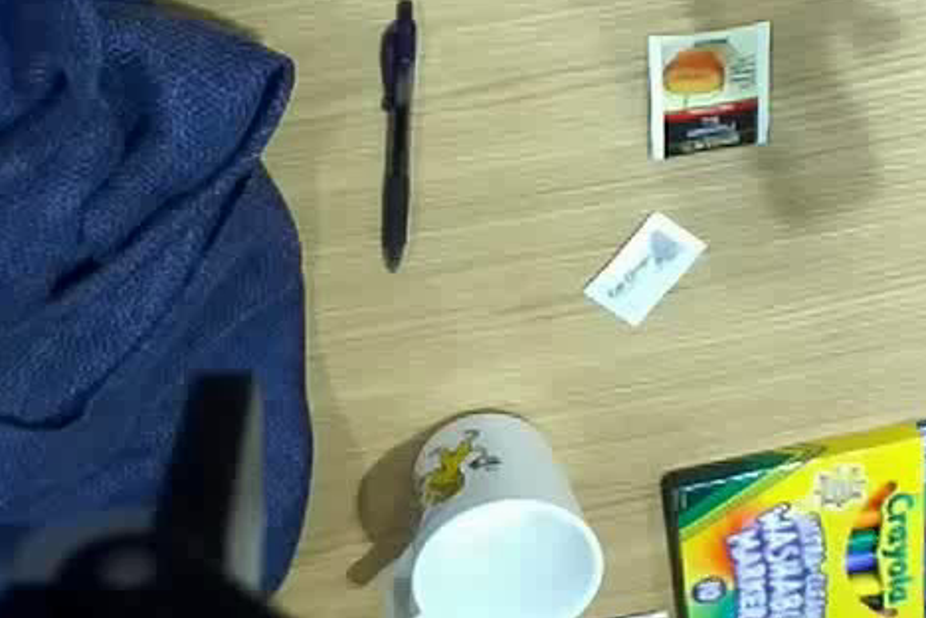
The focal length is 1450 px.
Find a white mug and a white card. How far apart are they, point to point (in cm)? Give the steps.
White mug: at (507, 571), depth ≈ 74.4 cm
White card: at (646, 270), depth ≈ 75.2 cm
Difference in the image plane ≈ 17.0 cm
Depth difference = 75.2 - 74.4 = 0.8 cm
Total distance = √(difference in the image plane² + depth difference²) = √(17.0² + 0.8²) = 17.0 cm
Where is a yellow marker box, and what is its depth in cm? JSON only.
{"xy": [816, 551], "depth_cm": 86.8}
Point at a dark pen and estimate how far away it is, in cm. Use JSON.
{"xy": [396, 133], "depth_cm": 68.8}
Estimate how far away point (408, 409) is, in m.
0.78
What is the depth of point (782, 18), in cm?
68.5
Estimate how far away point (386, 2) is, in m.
0.66
